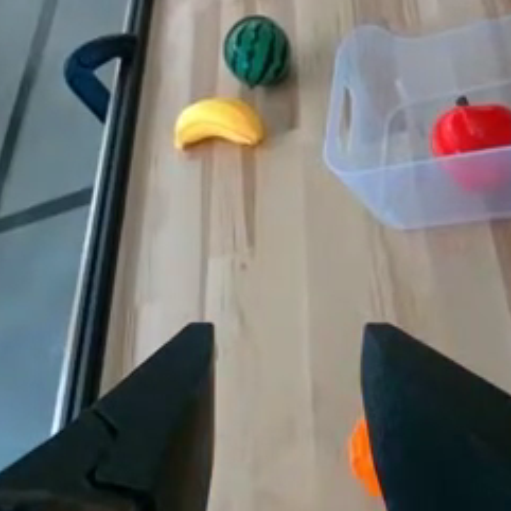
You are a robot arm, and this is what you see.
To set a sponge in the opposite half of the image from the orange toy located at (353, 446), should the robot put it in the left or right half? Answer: left
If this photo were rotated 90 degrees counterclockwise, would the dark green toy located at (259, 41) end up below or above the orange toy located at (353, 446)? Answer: below
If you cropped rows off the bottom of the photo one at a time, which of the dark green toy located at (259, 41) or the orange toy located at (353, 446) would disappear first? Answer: the orange toy
